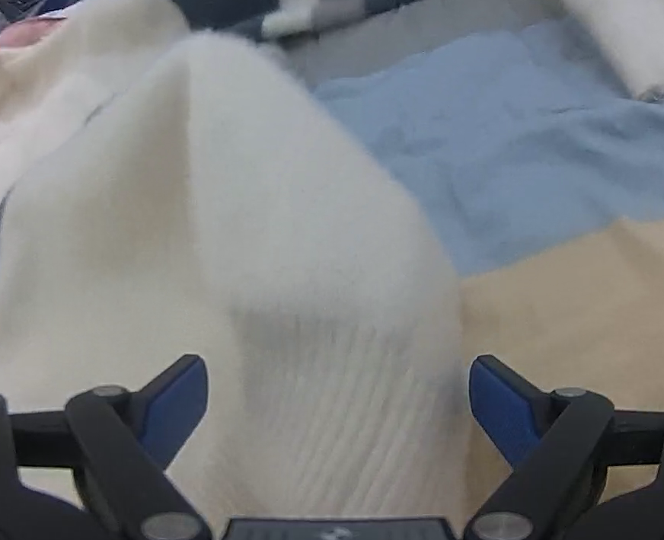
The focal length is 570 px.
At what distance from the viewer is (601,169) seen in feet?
0.697

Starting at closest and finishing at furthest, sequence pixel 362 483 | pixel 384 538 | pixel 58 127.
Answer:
pixel 384 538
pixel 362 483
pixel 58 127

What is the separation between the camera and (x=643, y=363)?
0.552 ft

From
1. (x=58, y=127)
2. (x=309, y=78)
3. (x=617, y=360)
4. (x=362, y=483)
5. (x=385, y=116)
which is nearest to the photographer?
(x=362, y=483)

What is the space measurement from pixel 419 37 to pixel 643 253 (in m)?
0.192

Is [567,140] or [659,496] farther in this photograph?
[567,140]

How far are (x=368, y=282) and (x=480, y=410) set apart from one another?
3.8 centimetres

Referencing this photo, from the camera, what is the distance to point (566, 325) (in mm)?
187

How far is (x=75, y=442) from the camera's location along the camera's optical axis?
0.079 meters

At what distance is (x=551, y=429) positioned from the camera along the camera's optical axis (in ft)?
0.261

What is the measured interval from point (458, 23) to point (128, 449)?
0.305 metres

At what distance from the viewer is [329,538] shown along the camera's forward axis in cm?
5.6

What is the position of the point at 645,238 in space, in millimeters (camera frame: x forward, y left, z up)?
(190, -119, 10)

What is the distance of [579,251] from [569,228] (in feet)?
0.039

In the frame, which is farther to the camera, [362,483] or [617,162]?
[617,162]

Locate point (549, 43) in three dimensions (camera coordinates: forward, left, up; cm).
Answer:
(26.4, -11.4, 11.7)

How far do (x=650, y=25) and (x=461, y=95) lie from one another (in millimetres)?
106

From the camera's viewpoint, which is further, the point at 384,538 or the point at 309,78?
the point at 309,78

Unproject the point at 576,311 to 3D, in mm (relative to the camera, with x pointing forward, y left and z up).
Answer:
(188, -87, -16)

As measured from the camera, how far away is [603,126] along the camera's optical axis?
0.723ft

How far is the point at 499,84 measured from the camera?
0.860 ft

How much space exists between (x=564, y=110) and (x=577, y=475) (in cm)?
20.6

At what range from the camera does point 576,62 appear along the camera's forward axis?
0.817 ft
